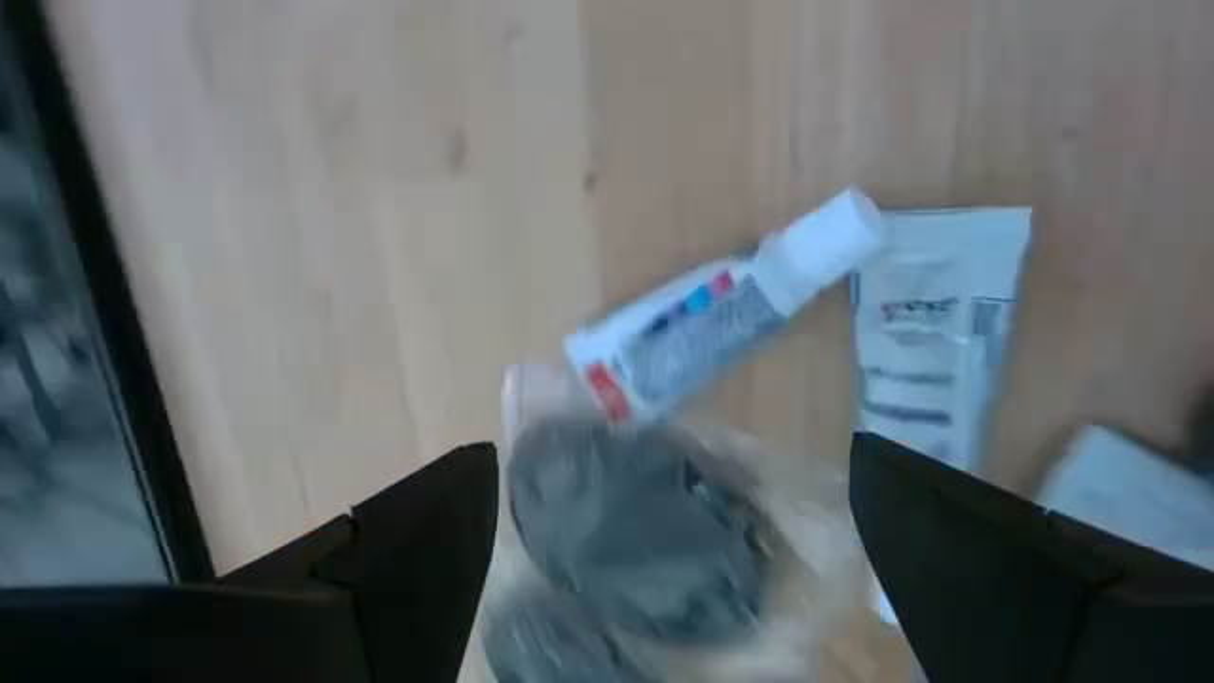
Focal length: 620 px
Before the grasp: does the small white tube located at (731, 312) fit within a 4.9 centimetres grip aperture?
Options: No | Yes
Yes
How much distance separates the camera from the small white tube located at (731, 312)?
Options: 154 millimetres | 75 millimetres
154 millimetres
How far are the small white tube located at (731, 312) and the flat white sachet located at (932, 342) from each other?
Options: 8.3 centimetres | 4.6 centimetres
4.6 centimetres
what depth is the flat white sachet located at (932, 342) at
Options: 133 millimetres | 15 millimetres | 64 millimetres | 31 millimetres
133 millimetres
